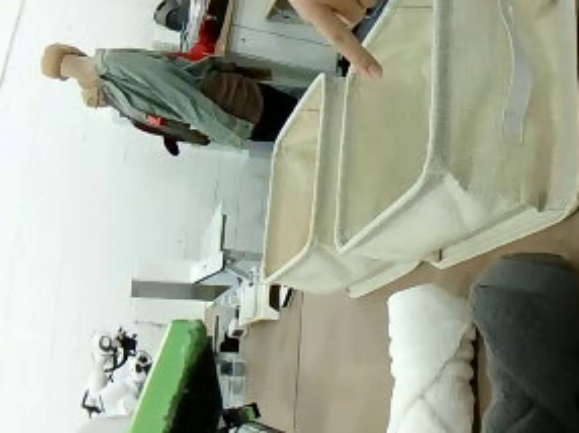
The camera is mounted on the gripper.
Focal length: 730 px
From where this photo was taken, how far away is the point at (567, 249)?

Approximately 0.55 m.

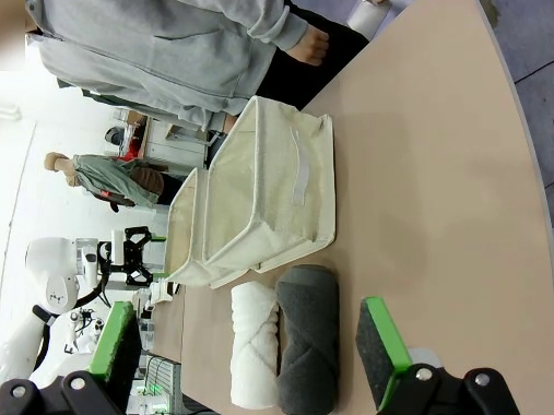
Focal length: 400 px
From where this photo was taken, how far away is the point at (102, 250)?

Approximately 0.84 m.

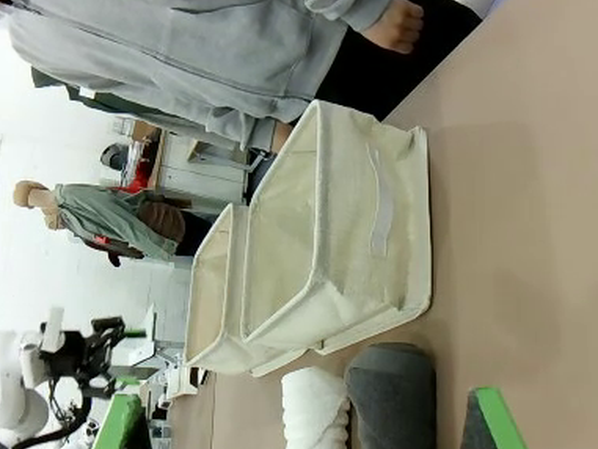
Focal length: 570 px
From where this photo was taken, how far away is the point at (223, 354)?

Approximately 0.86 m.

